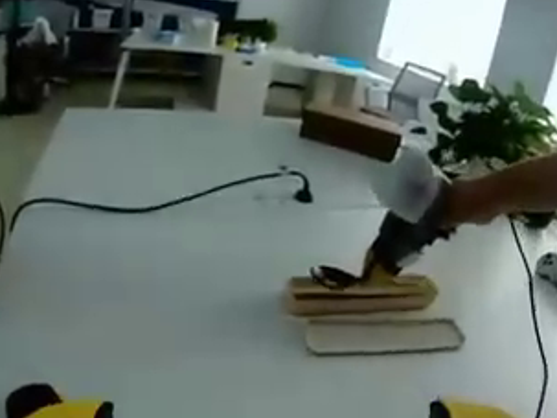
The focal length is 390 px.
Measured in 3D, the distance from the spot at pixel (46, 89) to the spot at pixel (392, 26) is 4.12 m.
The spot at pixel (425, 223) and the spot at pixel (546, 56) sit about 2.86 m from each other.
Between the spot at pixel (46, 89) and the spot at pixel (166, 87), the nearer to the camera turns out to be the spot at pixel (46, 89).
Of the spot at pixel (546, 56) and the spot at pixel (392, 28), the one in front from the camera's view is the spot at pixel (546, 56).
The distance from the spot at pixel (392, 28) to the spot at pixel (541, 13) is 2.17 m.
